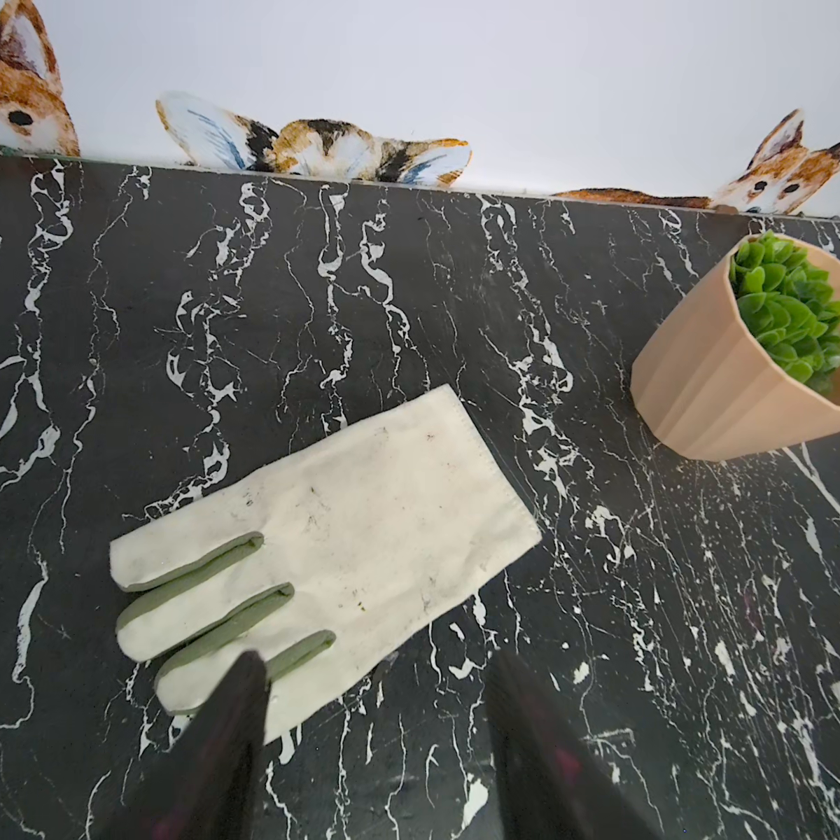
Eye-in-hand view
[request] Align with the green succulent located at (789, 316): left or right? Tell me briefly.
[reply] Easy: right.
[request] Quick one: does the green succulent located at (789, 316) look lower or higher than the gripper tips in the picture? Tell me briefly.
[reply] In the picture, the green succulent located at (789, 316) appears higher than the gripper tips.
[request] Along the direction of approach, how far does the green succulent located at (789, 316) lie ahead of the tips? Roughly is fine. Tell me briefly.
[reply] About 23 cm, forward only.
